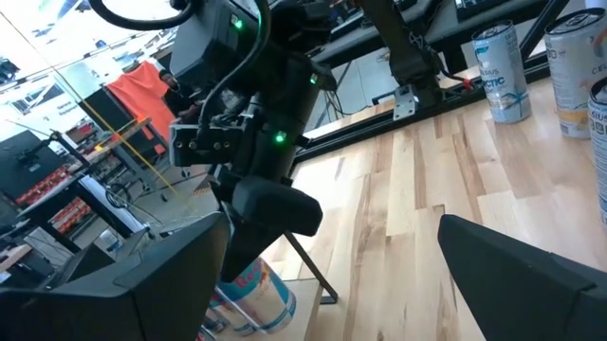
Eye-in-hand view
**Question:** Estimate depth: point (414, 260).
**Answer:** 40.0 cm

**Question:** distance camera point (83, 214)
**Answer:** 418.9 cm

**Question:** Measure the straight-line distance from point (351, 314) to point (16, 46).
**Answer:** 565.5 cm

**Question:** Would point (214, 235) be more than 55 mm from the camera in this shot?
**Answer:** yes

